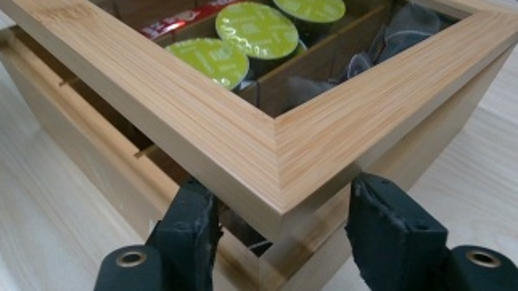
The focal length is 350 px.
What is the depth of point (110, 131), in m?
0.15
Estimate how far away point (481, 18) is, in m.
0.19
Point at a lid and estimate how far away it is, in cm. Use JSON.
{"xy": [253, 26], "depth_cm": 21.9}
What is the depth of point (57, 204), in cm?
22.0
